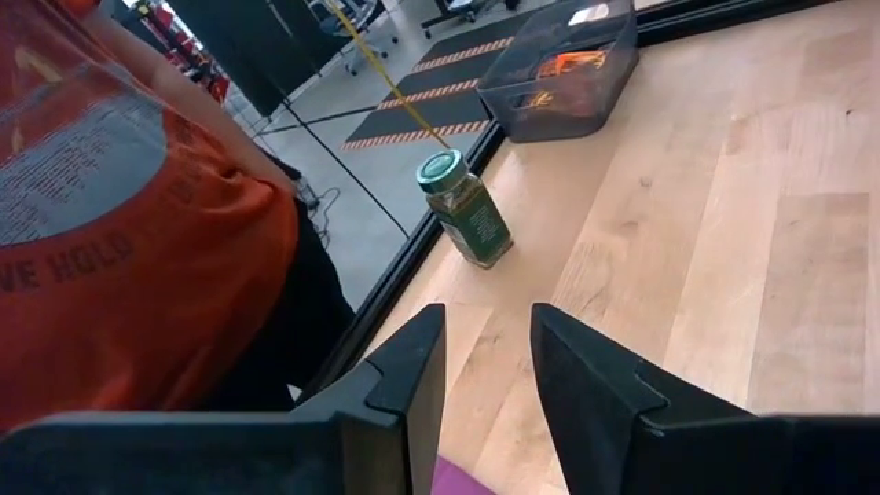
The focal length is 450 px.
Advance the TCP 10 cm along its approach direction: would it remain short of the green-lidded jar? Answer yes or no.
Yes
